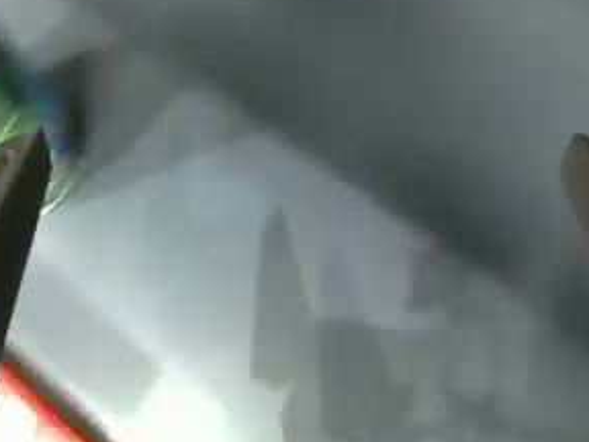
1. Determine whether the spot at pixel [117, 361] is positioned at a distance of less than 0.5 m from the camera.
Yes.
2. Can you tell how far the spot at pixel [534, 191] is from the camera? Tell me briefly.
About 0.298 m from the camera.
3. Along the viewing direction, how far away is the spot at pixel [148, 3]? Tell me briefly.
I'd say 0.337 m.
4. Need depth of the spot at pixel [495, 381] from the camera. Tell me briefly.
Depth: 0.274 m.
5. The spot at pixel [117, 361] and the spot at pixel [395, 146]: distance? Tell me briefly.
Somewhere around 0.154 m.
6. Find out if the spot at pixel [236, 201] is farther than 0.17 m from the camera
Yes.
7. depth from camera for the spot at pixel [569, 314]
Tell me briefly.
Somewhere near 0.283 m.
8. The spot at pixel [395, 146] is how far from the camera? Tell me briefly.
About 0.308 m.
